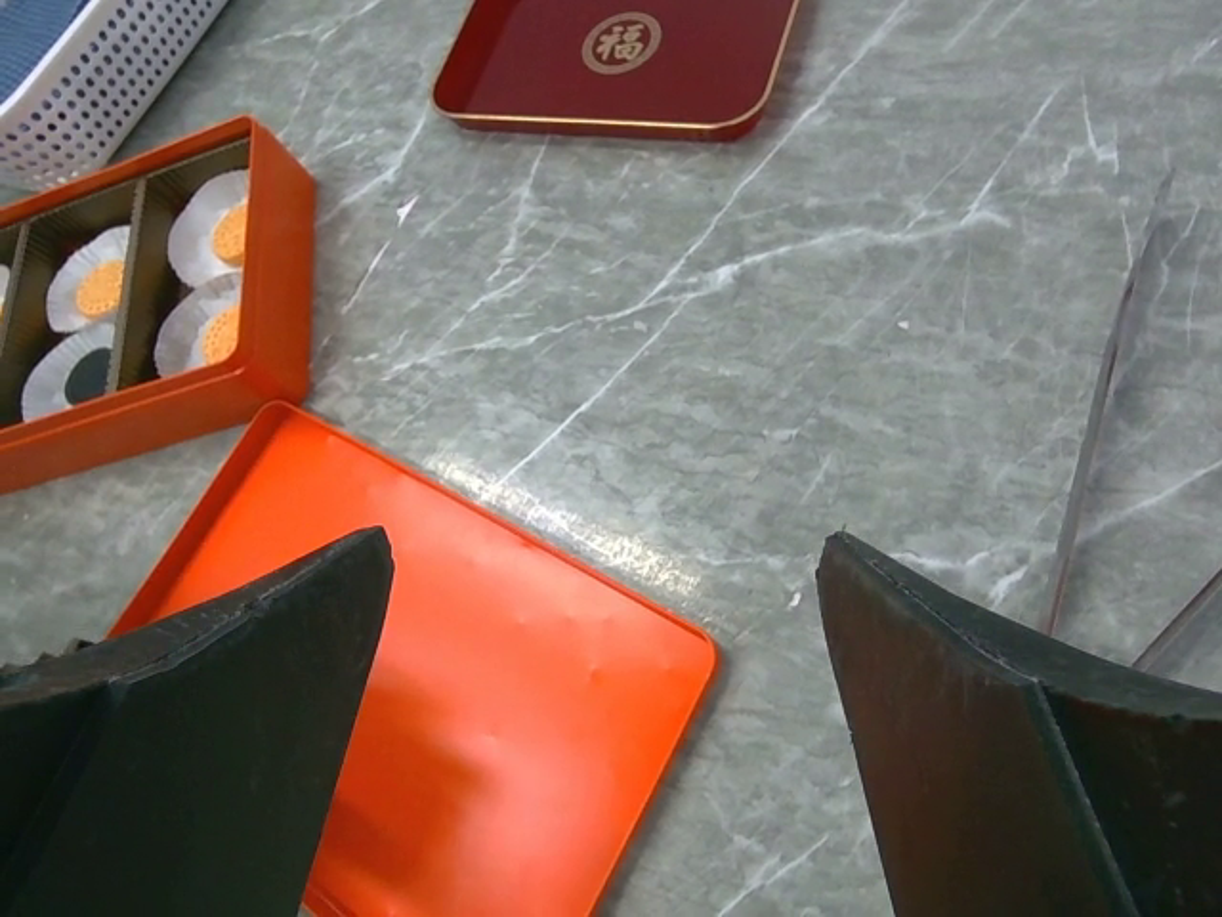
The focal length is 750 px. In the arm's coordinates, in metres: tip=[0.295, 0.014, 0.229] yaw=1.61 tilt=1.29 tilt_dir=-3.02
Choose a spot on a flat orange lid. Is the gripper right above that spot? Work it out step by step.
Flat orange lid: pixel (478, 707)
Spot straight below the gripper: (744, 675)
Gap right in the image ≈ -0.132 m
Gap up in the image ≈ -0.012 m
Image right, in the arm's axes = (cos(yaw), sin(yaw)) = (cos(1.61), sin(1.61)) = (-0.039, 0.999)
Image up, in the arm's axes = (-sin(yaw), cos(yaw)) = (-0.999, -0.039)
Move = gap right × image right + gap up × image up = -0.132 × (-0.039, 0.999) + (-0.012) × (-0.999, -0.039) = (0.017, -0.131) m
New position = tip + move = (0.295, 0.014) + (0.017, -0.131) = (0.312, -0.117) m
Length of the move = √(0.017² + (-0.131)²) = 0.132 m
Lined up (within 0.02 m)? 0.132 ≥ 0.02, so no
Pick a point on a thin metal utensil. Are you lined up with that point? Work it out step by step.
Thin metal utensil: pixel (1100, 405)
Spot straight below the gripper: (744, 675)
Gap right in the image ≈ 0.172 m
Gap up in the image ≈ 0.115 m
Image right, in the arm's axes = (cos(yaw), sin(yaw)) = (cos(1.61), sin(1.61)) = (-0.039, 0.999)
Image up, in the arm's axes = (-sin(yaw), cos(yaw)) = (-0.999, -0.039)
Move = gap right × image right + gap up × image up = 0.172 × (-0.039, 0.999) + 0.115 × (-0.999, -0.039) = (-0.122, 0.167) m
New position = tip + move = (0.295, 0.014) + (-0.122, 0.167) = (0.173, 0.181) m
Length of the move = √((-0.122)² + 0.167²) = 0.207 m
Lined up (within 0.02 m)? 0.207 ≥ 0.02, so no
